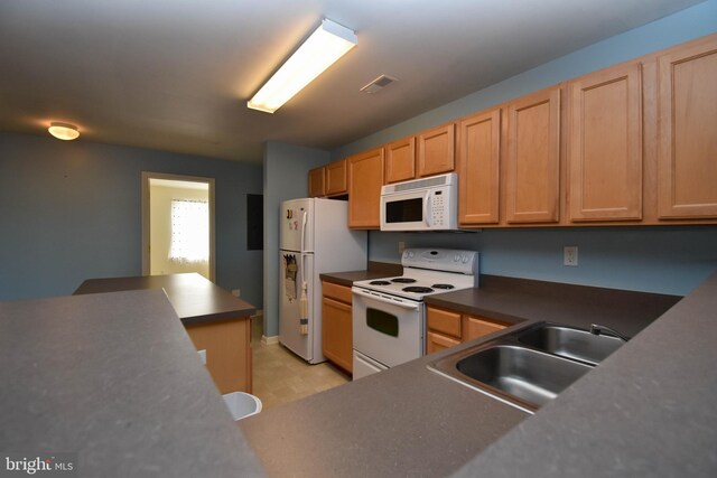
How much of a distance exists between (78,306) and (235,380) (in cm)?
96

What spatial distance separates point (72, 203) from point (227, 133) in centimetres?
205

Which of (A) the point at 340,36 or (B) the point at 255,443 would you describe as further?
(A) the point at 340,36

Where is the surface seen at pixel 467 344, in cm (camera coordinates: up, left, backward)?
(-36, -37, -108)

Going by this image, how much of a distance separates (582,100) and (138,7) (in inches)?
88.2

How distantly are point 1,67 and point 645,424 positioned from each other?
11.2ft

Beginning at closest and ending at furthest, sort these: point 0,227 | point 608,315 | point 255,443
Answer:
point 255,443
point 608,315
point 0,227

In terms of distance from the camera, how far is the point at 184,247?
619cm

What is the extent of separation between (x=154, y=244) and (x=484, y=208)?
6.21 m

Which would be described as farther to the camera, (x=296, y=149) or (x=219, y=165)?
(x=219, y=165)

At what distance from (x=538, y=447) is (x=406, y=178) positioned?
7.81ft

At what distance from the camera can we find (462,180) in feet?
7.06

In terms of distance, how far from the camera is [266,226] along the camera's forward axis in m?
3.61

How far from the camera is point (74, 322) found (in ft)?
2.21

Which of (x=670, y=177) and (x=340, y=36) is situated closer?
(x=670, y=177)

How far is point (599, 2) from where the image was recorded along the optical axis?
1.50m

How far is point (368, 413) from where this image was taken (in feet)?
2.16

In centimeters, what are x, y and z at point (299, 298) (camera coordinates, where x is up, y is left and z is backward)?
(-59, 59, -315)

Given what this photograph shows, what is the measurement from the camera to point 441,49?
1.89m

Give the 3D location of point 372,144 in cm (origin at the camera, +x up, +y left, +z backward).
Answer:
(103, -15, -345)

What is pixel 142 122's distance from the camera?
308 cm

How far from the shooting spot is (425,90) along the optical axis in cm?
239

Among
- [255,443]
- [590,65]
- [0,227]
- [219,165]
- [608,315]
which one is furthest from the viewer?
[219,165]
